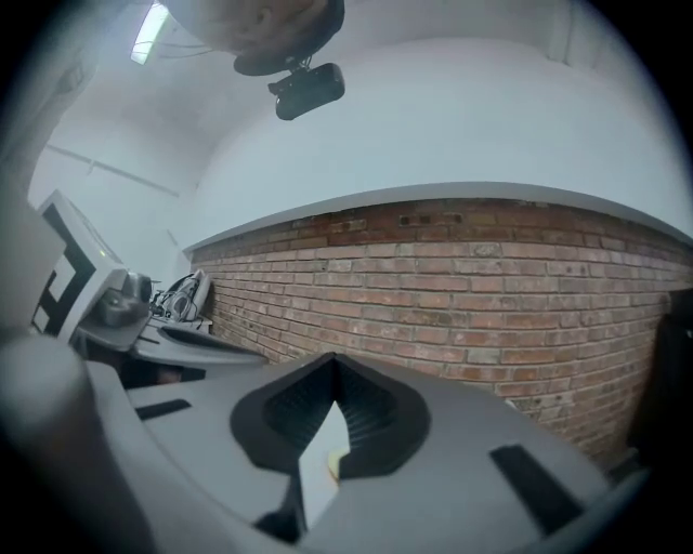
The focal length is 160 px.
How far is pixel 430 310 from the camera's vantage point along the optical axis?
19.21 inches

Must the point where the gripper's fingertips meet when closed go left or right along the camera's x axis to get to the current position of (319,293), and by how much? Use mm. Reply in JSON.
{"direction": "left", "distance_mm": 90}

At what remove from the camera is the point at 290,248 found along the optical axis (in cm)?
78.4

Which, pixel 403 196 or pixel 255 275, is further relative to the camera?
pixel 255 275

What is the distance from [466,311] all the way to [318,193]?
25.59 inches

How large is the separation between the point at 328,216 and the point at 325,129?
442 millimetres

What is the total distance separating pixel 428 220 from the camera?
52.4 cm

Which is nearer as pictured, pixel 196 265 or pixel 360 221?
pixel 360 221

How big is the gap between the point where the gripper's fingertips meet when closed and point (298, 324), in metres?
0.646

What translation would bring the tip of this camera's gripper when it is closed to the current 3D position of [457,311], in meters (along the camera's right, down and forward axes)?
(0.366, 0.057, 0.342)

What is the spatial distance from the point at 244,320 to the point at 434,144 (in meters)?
1.227

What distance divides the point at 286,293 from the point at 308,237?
0.939 ft

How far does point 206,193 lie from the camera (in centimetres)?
122.7

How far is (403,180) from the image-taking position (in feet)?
1.443

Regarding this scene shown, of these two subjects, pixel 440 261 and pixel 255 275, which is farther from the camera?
pixel 255 275

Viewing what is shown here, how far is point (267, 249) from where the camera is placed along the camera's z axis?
860 mm

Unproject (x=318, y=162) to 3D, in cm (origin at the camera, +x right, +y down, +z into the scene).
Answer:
(-10.1, -47.1, 59.7)

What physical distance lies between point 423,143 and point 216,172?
5.944 feet

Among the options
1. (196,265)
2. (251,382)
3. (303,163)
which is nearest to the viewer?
(251,382)

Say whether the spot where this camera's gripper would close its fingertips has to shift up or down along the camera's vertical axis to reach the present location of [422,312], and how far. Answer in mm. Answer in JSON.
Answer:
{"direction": "down", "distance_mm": 65}

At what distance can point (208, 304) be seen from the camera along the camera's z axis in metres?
1.141

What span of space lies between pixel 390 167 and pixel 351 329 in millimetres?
581

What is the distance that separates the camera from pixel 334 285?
65.1 cm

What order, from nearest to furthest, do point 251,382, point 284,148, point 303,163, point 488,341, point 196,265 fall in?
1. point 251,382
2. point 488,341
3. point 303,163
4. point 284,148
5. point 196,265

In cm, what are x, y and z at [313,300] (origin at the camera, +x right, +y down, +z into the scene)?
(-12.7, 10.3, 68.3)

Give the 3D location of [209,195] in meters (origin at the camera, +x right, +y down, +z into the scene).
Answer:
(-1.221, -0.740, 1.158)

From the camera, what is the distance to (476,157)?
0.345 m
